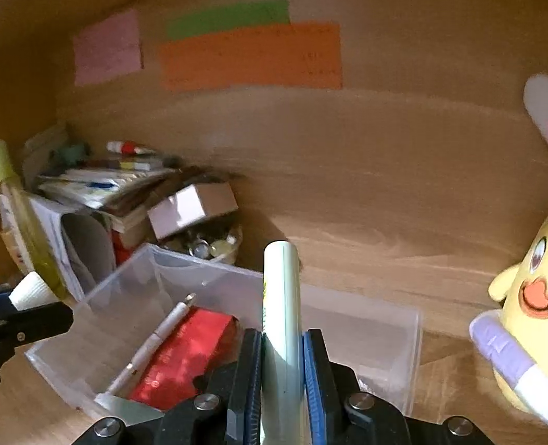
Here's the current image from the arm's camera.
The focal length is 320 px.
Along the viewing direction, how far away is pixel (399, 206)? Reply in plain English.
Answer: That's 11.8 inches.
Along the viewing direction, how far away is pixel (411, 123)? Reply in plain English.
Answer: That's 10.3 inches.
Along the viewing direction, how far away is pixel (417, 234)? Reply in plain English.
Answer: That's 11.9 inches.
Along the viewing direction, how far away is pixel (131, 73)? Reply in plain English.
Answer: That's 13.8 inches.
